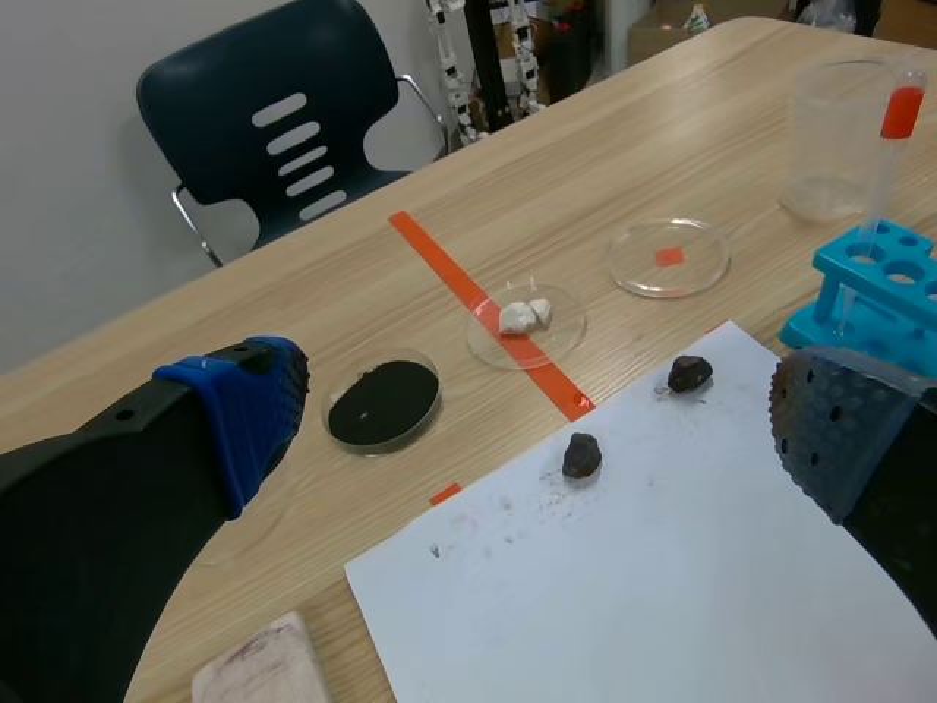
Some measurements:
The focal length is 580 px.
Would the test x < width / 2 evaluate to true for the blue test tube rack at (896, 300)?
No.
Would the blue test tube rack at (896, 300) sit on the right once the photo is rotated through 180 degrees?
No.
